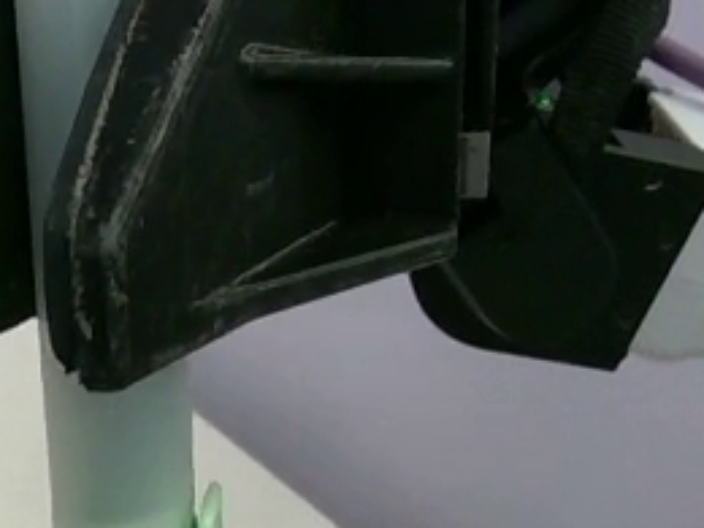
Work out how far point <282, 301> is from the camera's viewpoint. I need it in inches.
4.2 inches

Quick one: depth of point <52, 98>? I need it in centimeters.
9.6 centimeters

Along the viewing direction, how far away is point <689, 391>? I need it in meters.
0.743 meters

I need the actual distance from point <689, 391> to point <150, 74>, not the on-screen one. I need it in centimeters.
70.9 centimeters

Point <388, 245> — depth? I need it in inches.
4.9 inches

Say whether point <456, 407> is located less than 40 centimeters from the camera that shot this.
no

